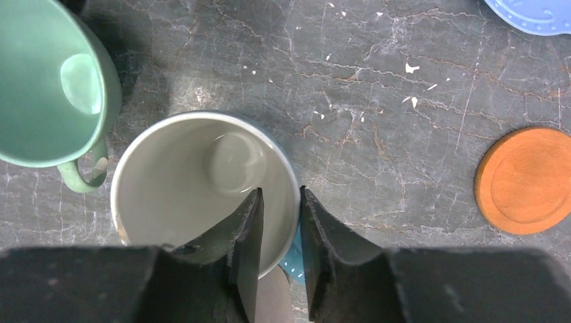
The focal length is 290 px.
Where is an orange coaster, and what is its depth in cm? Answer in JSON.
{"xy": [528, 182], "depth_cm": 23.6}
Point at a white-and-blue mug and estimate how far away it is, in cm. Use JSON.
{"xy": [175, 195], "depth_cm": 17.3}
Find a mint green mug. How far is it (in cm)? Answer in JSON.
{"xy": [41, 88], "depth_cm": 19.5}
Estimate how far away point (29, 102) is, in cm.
18.8
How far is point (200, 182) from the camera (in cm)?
21.1
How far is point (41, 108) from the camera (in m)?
0.19
